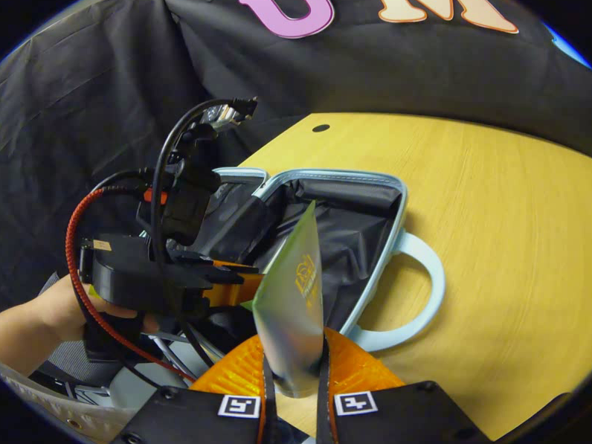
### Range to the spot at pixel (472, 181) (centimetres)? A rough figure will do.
34 cm

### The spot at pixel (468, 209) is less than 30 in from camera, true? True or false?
true

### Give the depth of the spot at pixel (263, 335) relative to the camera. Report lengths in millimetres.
79 mm

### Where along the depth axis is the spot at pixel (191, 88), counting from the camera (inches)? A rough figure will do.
30 in

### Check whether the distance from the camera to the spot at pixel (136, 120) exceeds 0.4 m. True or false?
true

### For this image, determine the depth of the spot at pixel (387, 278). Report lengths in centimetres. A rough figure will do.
29 cm

